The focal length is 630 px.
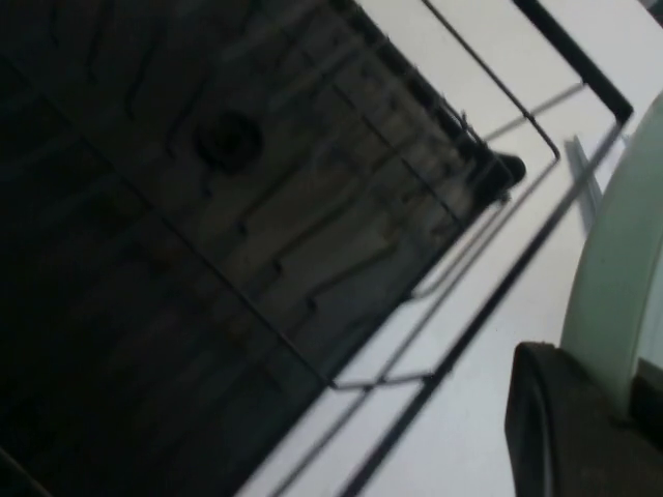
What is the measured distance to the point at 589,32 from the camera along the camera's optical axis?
0.56 meters

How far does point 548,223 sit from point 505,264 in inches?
2.16

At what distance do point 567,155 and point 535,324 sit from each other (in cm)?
14.8

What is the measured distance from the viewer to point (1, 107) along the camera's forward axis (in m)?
0.35

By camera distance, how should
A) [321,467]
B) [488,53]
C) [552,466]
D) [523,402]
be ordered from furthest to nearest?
1. [488,53]
2. [321,467]
3. [523,402]
4. [552,466]

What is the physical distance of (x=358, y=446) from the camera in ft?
1.17

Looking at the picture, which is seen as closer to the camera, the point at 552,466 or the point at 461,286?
the point at 552,466

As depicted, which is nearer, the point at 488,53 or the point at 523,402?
the point at 523,402

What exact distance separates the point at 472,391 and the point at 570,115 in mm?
252

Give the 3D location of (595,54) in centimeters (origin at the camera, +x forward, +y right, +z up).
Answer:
(54.8, 22.5, 17.3)

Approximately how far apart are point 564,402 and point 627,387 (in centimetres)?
1.1

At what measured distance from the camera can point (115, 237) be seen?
350mm

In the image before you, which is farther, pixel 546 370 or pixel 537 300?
pixel 537 300

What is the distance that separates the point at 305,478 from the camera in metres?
0.34

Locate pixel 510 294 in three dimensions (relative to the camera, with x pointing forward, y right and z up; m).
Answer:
(0.427, 0.119, -0.027)

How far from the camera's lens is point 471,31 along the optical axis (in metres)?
0.51

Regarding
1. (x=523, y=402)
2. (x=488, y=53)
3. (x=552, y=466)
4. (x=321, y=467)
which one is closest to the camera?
(x=552, y=466)

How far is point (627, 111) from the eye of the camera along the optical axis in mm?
532

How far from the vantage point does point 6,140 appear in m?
0.35

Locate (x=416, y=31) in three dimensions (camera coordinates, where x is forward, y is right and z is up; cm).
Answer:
(49.0, 6.4, 17.3)

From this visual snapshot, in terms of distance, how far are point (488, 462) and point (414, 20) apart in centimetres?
33.0

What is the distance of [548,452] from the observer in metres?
0.08
